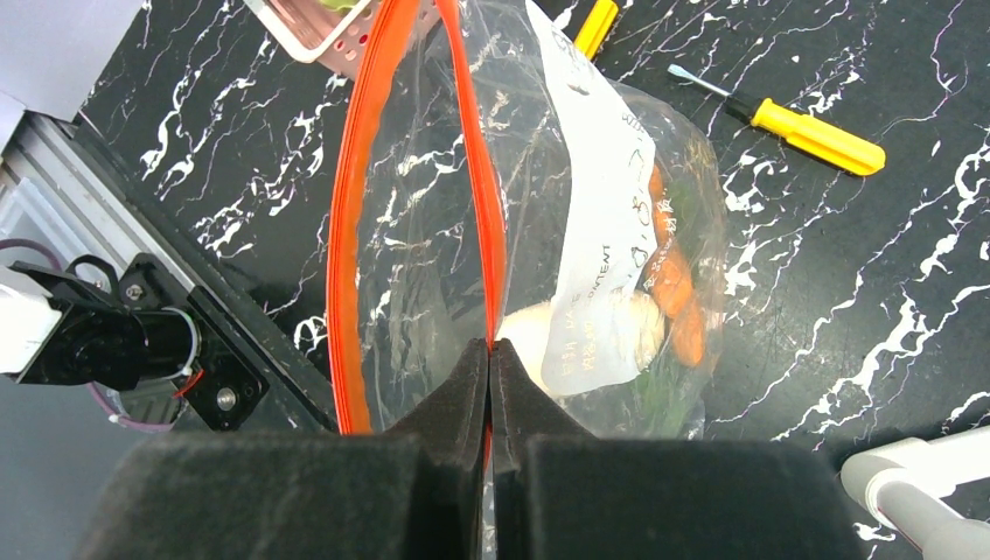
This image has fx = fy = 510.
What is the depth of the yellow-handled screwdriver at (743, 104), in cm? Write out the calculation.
True size ≈ 14.8 cm
Edge pixels: (668, 70), (882, 167)
Size in the image = sqrt((882 - 668)^2 + (167 - 70)^2) = 235 px
Distance = focal length * true size / size in the image = 510 * 14.8 / 235 = 32.1 cm
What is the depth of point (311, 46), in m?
0.38
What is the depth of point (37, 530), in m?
0.52
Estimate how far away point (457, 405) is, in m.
0.09
